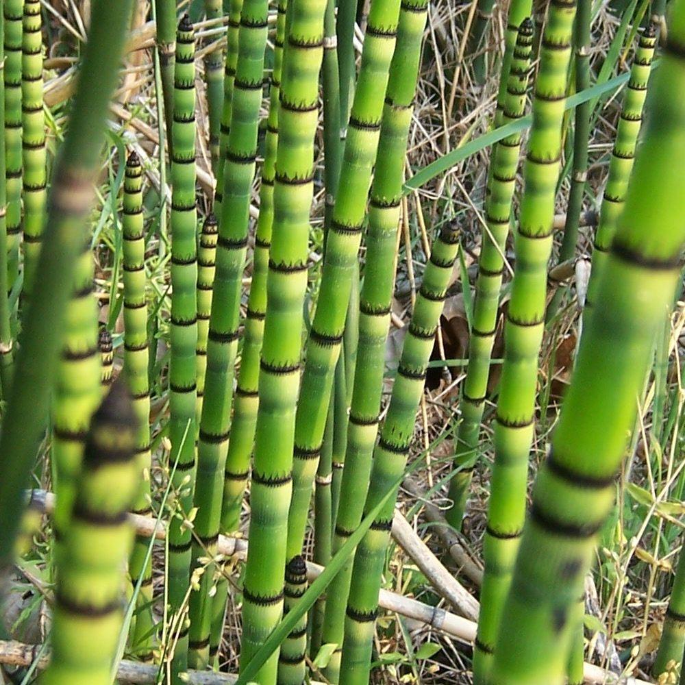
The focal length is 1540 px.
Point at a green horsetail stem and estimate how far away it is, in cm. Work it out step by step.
Position in the image: (182, 331)
Opposite edges: (177, 681), (187, 19)
Apparent size = √((187 - 177)² + (681 - 19)²) = 662 px
True size ≈ 32.7 cm
Distance from the camera = focal length · true size / apparent size = 1540 · 32.7 / 662 = 76.1 cm
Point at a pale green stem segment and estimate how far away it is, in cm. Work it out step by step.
Position in the image: (490, 272)
Opposite edges: (456, 525), (528, 18)
Apparent size = √((528 - 456)² + (525 - 18)²) = 512 px
True size ≈ 28.1 cm
Distance from the camera = focal length · true size / apparent size = 1540 · 28.1 / 512 = 84.5 cm
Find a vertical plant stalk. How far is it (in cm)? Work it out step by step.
Position in the image: (138, 388)
Opposite edges: (131, 152), (145, 659)
Apparent size = √((145 - 131)² + (659 - 152)²) = 507 px
True size ≈ 25.3 cm
Distance from the camera = focal length · true size / apparent size = 1540 · 25.3 / 507 = 76.8 cm
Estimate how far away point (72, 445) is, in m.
0.49
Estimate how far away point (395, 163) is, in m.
0.66
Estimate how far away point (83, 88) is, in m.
0.40
